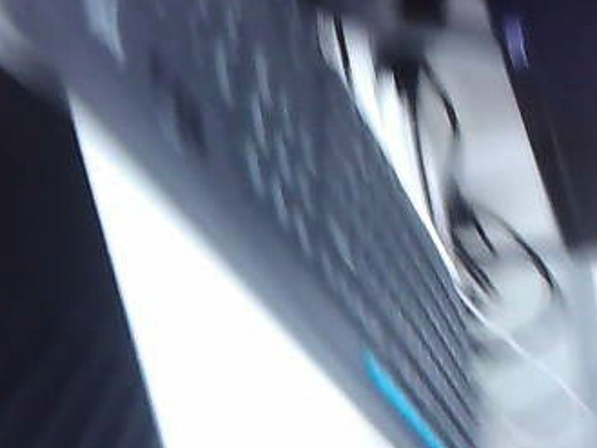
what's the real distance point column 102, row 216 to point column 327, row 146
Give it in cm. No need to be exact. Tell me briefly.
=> It comes to 14 cm.
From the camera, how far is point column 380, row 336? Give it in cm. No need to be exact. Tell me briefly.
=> Around 35 cm.
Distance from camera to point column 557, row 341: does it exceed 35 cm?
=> Yep.
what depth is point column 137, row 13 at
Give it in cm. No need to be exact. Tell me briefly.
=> Its depth is about 21 cm.
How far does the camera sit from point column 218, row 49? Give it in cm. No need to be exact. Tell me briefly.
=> I'd estimate 25 cm.
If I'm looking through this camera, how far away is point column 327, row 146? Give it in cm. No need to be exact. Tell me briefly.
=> Looks like 33 cm.
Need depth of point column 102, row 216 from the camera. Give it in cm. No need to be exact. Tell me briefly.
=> Its depth is about 20 cm.
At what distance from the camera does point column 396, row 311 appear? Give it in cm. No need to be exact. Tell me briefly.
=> Roughly 38 cm.
